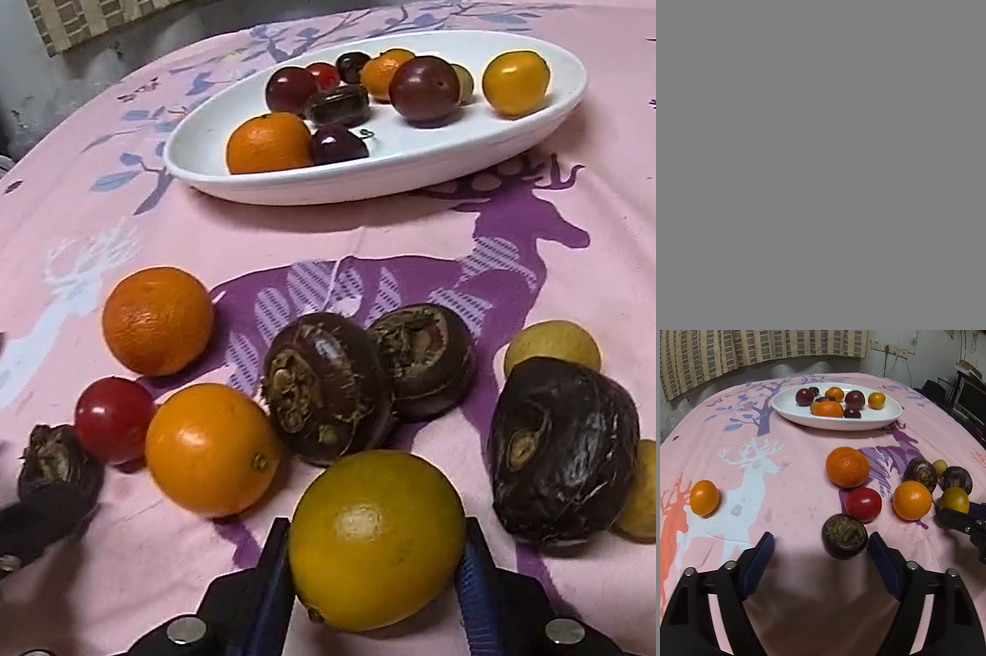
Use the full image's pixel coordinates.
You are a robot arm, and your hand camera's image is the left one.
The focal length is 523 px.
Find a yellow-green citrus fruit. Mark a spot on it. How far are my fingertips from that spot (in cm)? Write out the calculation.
Where the fingertips would meet: pixel (382, 544), depth ~ 12.9 cm
Yellow-green citrus fruit: pixel (375, 541), depth ~ 9.8 cm
Ahead = object depth - fingertip depth = 9.8 - 12.9 = -3.1 cm
Right of the fingertips ~ -0.2 cm
Down from the fingertips ~ -1.0 cm
Distance = sqrt(ahead**2 + right**2 + down**2) = sqrt((-3.1)**2 + (-0.2)**2 + (-1.0)**2) = 3.3 cm
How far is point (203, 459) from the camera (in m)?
0.128
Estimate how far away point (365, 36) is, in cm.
42.1
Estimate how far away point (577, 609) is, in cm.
11.1
